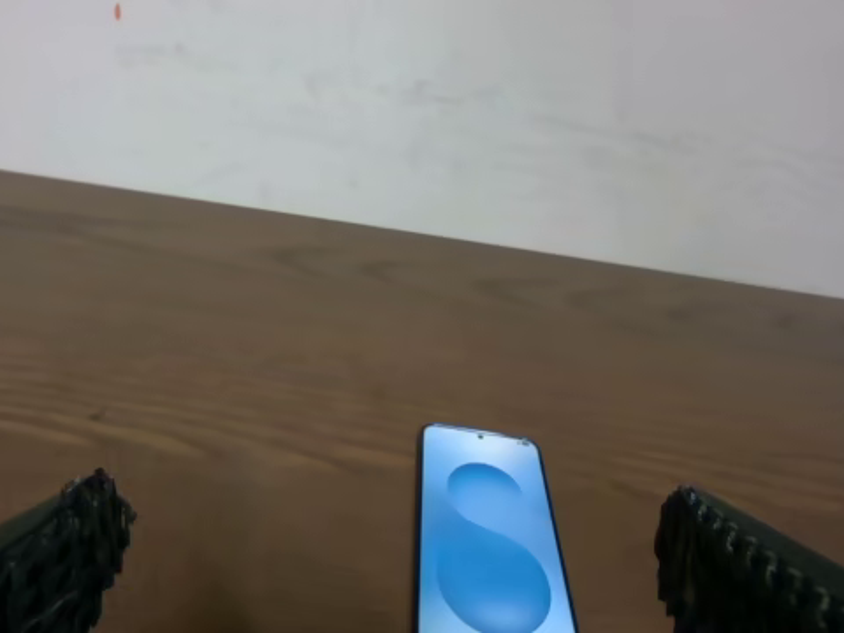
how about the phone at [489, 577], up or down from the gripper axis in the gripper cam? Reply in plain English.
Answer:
As shown by the wrist cam, the gripper reaches the phone in aim by moving down.
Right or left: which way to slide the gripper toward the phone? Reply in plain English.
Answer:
With respect to the fingers, the phone is located on the right.
